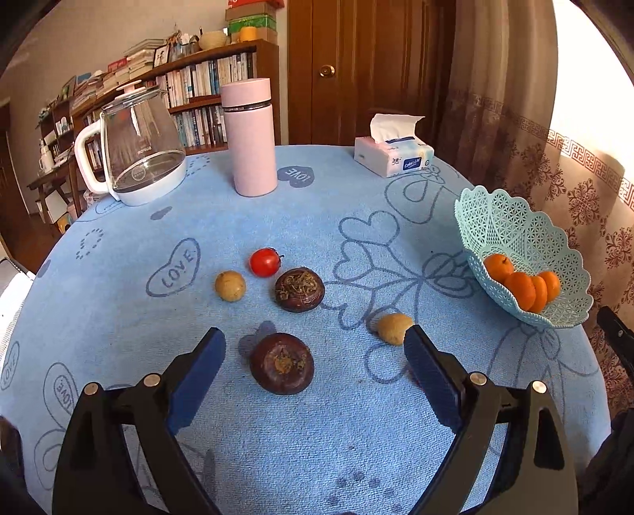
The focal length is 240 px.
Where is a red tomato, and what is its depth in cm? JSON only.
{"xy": [265, 262], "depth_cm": 21.0}
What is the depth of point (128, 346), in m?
0.158
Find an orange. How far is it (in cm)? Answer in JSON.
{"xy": [518, 283], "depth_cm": 16.3}
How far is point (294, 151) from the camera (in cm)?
44.3
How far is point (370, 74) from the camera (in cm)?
91.2
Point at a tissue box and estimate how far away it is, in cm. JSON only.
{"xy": [390, 158], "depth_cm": 34.9}
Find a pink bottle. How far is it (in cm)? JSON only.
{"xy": [247, 106], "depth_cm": 23.9}
